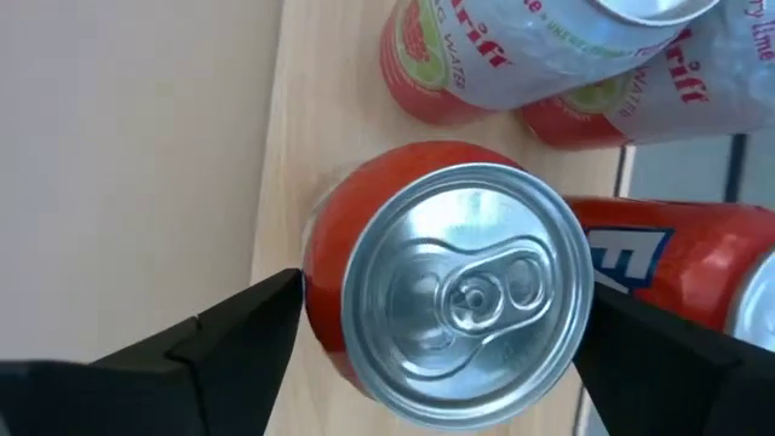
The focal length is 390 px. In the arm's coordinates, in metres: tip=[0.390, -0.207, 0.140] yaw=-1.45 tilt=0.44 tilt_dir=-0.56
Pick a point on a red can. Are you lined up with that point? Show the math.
Red can: pixel (466, 291)
Spot straight below the gripper: (430, 286)
Offset right in the picture ≈ -0.004 m
Offset up in the picture ≈ 0.006 m
Picture right, in the arm's axes = (cos(yaw), sin(yaw)) = (cos(-1.45), sin(-1.45)) = (0.121, -0.993)
Picture up, in the arm's axes = (-sin(yaw), cos(yaw)) = (0.993, 0.121)
Move = offset right × picture right + offset up × picture up = -0.004 × (0.121, -0.993) + 0.006 × (0.993, 0.121) = (0.005, 0.005) m
New position = tip + move = (0.390, -0.207) + (0.005, 0.005) = (0.395, -0.202) m
Length of the move = √(0.005² + 0.005²) = 0.007 m
Lined up (within 0.02 m)? 0.007 < 0.02, so yes
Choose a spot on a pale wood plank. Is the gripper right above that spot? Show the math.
Pale wood plank: pixel (291, 121)
Spot straight below the gripper: (430, 286)
Offset right in the picture ≈ -0.035 m
Offset up in the picture ≈ 0.064 m
Picture right, in the arm's axes = (cos(yaw), sin(yaw)) = (cos(-1.45), sin(-1.45)) = (0.121, -0.993)
Picture up, in the arm's axes = (-sin(yaw), cos(yaw)) = (0.993, 0.121)
Move = offset right × picture right + offset up × picture up = -0.035 × (0.121, -0.993) + 0.064 × (0.993, 0.121) = (0.059, 0.042) m
New position = tip + move = (0.390, -0.207) + (0.059, 0.042) = (0.449, -0.165) m
Length of the move = √(0.059² + 0.042²) = 0.072 m
Lined up (within 0.02 m)? 0.072 ≥ 0.02, so no
